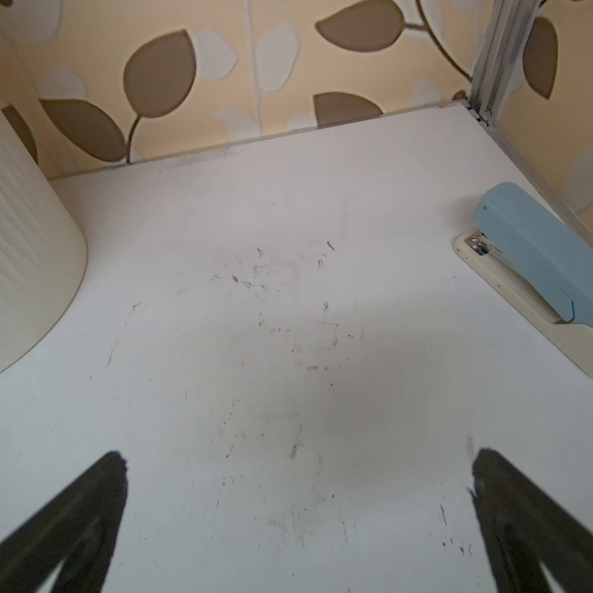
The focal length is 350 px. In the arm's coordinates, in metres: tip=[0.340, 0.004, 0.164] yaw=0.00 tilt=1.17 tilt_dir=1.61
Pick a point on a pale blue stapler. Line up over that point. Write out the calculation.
Pale blue stapler: at (571, 279)
Spot straight below the gripper: (324, 542)
Gap right in the picture ≈ 0.181 m
Gap up in the picture ≈ 0.133 m
Picture right, in the arm's axes = (cos(yaw), sin(yaw)) = (cos(0.00), sin(0.00)) = (1.000, 0.000)
Picture up, in the arm's axes = (-sin(yaw), cos(yaw)) = (0.000, 1.000)
Move = gap right × picture right + gap up × picture up = 0.181 × (1.000, 0.000) + 0.133 × (0.000, 1.000) = (0.181, 0.133) m
New position = tip + move = (0.340, 0.004) + (0.181, 0.133) = (0.521, 0.137) m
Length of the move = √(0.181² + 0.133²) = 0.225 m
Lined up before moving (within 0.02 m)? 0.225 ≥ 0.02, so no
